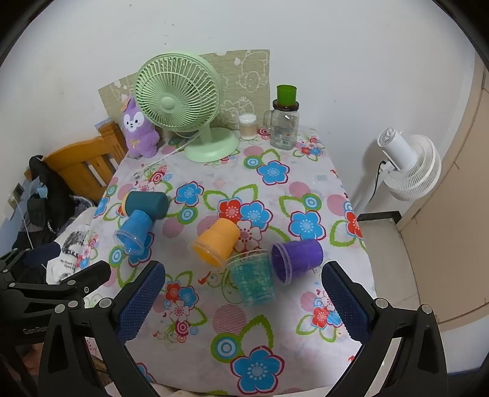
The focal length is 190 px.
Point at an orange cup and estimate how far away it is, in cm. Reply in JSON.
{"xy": [214, 244], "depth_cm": 29.9}
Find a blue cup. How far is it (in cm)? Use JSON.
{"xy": [131, 234], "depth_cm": 32.0}
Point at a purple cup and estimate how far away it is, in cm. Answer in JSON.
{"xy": [292, 258], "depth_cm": 26.7}
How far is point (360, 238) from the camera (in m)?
0.349
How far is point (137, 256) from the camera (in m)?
0.363
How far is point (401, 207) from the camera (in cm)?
106.1
